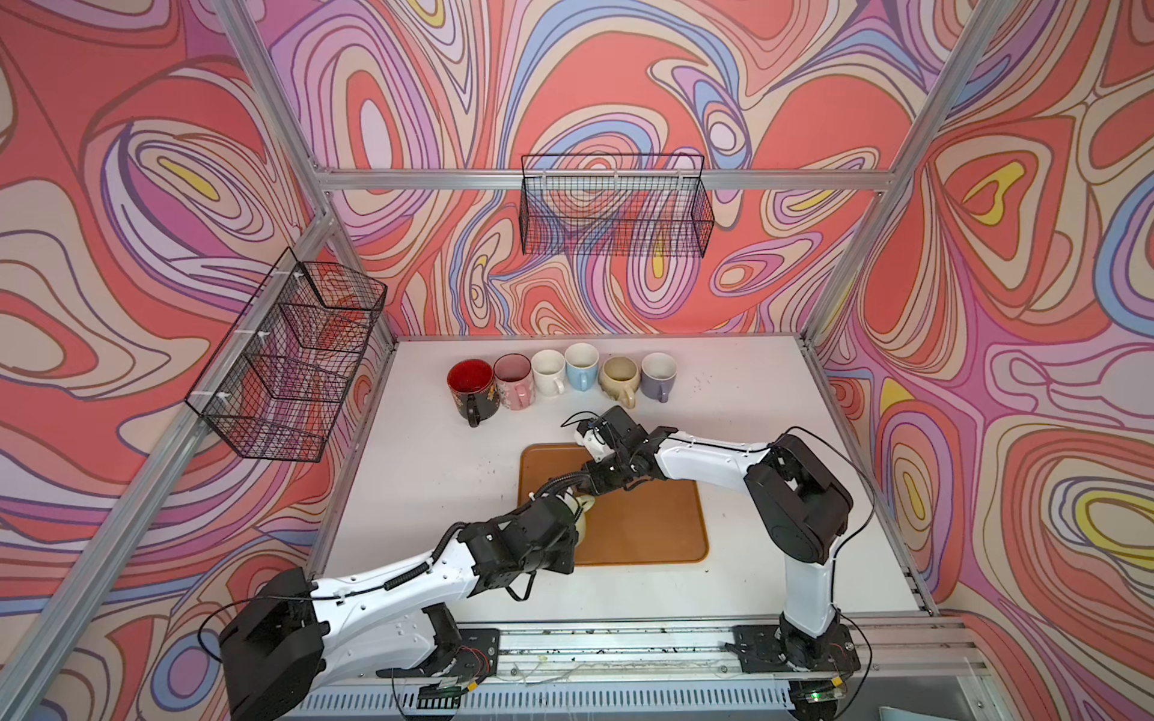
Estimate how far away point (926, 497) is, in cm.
85.3
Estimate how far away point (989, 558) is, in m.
0.728
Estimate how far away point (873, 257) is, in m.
1.010
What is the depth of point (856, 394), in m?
1.080
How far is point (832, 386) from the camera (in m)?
1.178
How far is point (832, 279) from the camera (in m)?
1.126
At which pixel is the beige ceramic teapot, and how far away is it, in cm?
(619, 372), 111.0 cm
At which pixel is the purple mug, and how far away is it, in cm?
(657, 374), 110.8 cm
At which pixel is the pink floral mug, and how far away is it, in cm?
(512, 378), 100.4 cm
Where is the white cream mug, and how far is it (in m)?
(547, 365), 1.071 m
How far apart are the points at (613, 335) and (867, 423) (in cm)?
66.4
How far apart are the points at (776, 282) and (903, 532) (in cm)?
63.7
